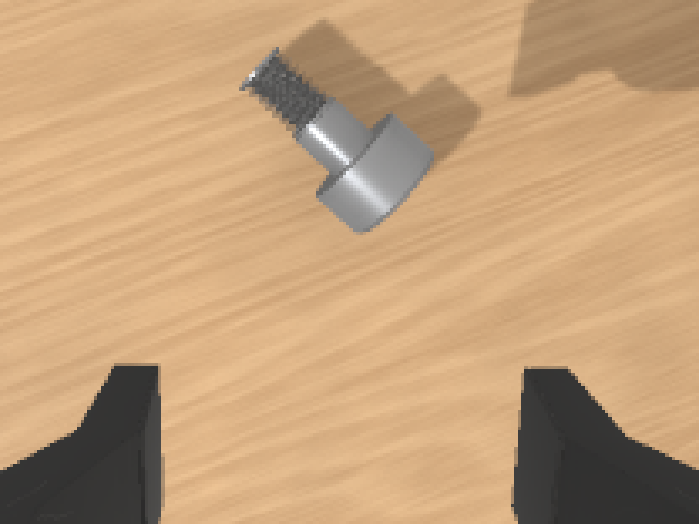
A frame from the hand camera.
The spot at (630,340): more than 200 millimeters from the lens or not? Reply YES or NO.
YES
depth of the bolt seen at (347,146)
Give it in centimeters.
Roughly 24 centimeters.
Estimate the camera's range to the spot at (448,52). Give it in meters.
0.27 meters or so.
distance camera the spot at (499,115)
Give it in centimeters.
Looks like 27 centimeters.
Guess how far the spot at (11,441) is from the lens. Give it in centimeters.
The camera is 24 centimeters from the spot at (11,441).
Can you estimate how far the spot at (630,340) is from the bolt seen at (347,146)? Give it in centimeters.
They're about 11 centimeters apart.
